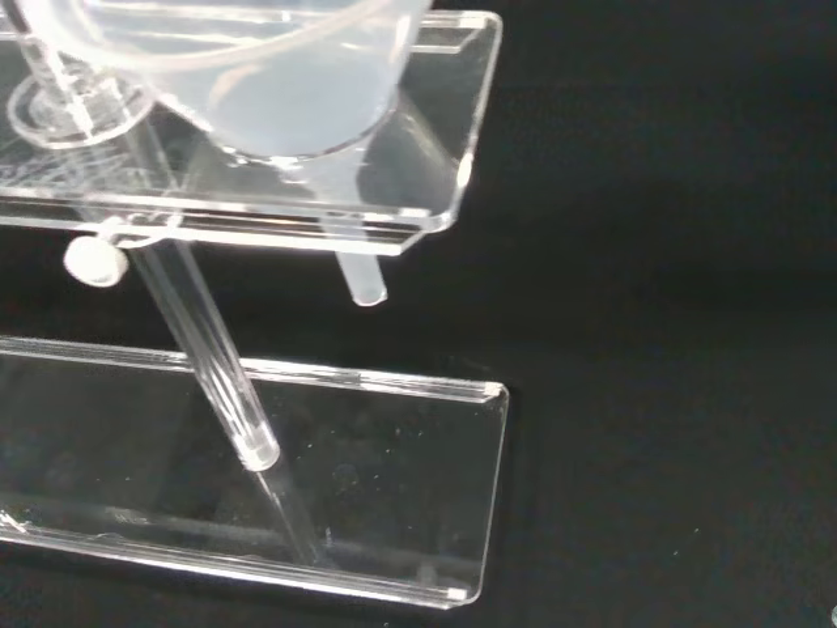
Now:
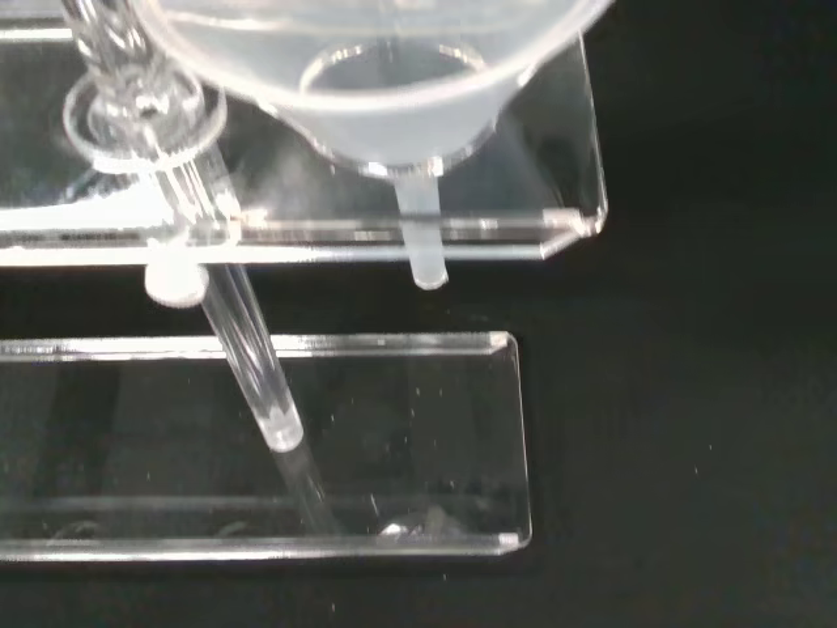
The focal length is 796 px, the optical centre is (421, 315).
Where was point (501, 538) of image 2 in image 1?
[450, 592]
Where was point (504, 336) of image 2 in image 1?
[498, 387]
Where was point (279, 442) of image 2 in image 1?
[252, 461]
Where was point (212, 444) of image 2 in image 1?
[192, 456]
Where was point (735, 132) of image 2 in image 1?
[786, 213]
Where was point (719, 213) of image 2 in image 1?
[753, 292]
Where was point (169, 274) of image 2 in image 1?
[85, 252]
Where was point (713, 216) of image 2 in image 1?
[745, 294]
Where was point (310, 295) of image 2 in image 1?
[319, 327]
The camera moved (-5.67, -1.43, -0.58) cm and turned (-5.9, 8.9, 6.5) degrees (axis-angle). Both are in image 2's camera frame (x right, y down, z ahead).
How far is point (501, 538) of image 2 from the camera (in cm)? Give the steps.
Same point in image 1: (450, 592)
Lens distortion: small
With the camera's turn undone = (450, 592) rotated by (5.9, -8.9, -6.5) degrees = (353, 506)
Parallax in x = 353 - 501 = -148 px
Pixels from centre = 353 - 421 = -68 px
Depth = (focal length * move right - pixels from centre * move ahead) / parallax = (796 * (-5.67) - (-68) * (-0.58)) / (-148) = (-4513.32 - 39.44) / (-148) = -4552.76 / (-148) = 30.8 cm
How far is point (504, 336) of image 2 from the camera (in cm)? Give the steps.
Same point in image 1: (498, 387)
Lens distortion: small
With the camera's turn undone = (498, 387) rotated by (5.9, -8.9, -6.5) degrees = (377, 303)
Parallax in x = 377 - 504 = -127 px
Pixels from centre = 377 - 421 = -44 px
Depth = (focal length * move right - pixels from centre * move ahead) / parallax = (796 * (-5.67) - (-44) * (-0.58)) / (-127) = (-4513.32 - 25.52) / (-127) = -4538.84 / (-127) = 35.7 cm
